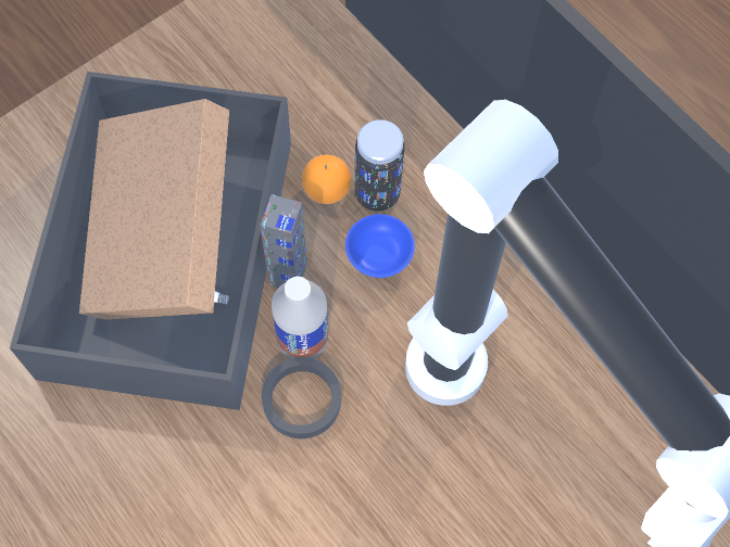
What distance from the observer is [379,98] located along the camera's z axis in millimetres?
1588

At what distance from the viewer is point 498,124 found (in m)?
0.931

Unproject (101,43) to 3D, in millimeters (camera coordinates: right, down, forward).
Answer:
(-567, -495, 2450)

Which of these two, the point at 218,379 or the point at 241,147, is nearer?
the point at 218,379

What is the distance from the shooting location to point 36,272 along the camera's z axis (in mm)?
1348

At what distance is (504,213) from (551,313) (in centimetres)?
55.7

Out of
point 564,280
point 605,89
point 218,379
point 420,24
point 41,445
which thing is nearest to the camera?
point 564,280

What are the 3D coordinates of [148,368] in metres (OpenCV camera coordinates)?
(-0.248, 0.109, 1.304)

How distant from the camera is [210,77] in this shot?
1.597 meters

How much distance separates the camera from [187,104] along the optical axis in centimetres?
138.0

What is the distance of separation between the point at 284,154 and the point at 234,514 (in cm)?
46.8

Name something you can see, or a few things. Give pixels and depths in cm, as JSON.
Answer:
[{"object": "jar", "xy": [378, 165], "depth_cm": 140.4}, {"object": "bowl", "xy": [379, 245], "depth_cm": 149.6}, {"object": "box", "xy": [155, 213], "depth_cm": 137.3}, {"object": "bottle", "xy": [300, 318], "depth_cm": 132.2}]

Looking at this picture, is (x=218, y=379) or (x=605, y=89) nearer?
(x=218, y=379)

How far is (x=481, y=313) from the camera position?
3.936 ft

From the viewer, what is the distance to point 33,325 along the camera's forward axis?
4.470 feet

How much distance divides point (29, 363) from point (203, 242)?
254 mm

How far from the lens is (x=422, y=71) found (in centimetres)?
190.2

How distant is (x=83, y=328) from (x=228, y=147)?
1.035 ft
